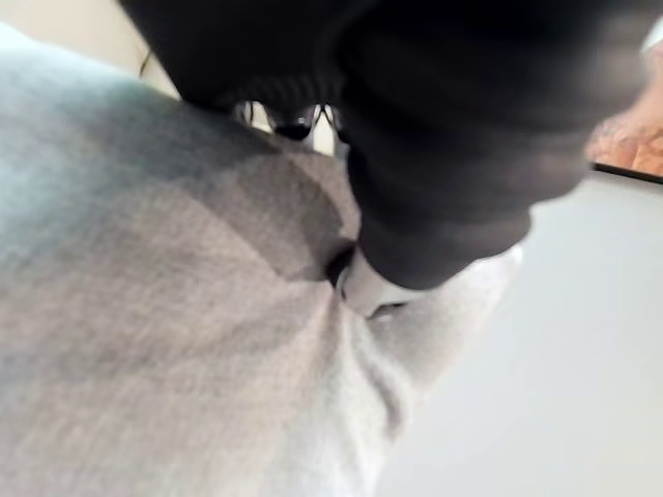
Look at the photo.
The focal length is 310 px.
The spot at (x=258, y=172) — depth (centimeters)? 8.5cm.
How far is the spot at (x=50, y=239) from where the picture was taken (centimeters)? 6.5cm.
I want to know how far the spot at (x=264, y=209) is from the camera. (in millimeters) 85mm.
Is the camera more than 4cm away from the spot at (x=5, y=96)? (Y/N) Y.
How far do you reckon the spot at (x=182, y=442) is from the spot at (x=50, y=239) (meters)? 0.051m.
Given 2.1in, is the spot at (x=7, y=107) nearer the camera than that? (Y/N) N.
